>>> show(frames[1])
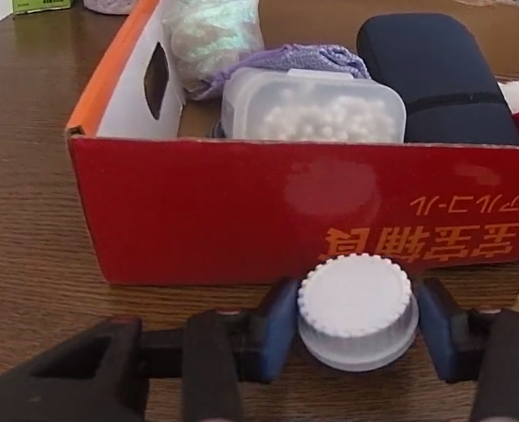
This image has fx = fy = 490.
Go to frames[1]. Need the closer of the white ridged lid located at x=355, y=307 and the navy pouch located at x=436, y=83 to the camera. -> white ridged lid
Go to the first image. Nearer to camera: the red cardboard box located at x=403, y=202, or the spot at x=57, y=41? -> red cardboard box located at x=403, y=202
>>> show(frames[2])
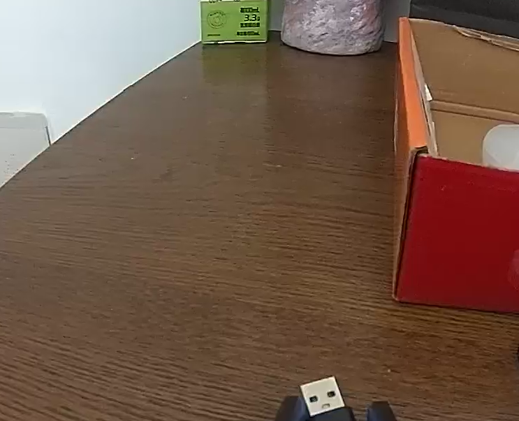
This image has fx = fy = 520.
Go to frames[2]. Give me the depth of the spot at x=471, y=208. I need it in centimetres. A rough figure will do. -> 18
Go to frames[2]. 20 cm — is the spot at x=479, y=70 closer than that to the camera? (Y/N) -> N.
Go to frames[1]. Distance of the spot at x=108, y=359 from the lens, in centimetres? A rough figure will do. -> 9
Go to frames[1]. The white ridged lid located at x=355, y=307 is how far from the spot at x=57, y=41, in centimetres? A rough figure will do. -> 40
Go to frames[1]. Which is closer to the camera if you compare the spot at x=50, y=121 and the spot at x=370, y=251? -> spot at x=370, y=251
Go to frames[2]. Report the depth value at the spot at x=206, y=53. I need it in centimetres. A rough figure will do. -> 54
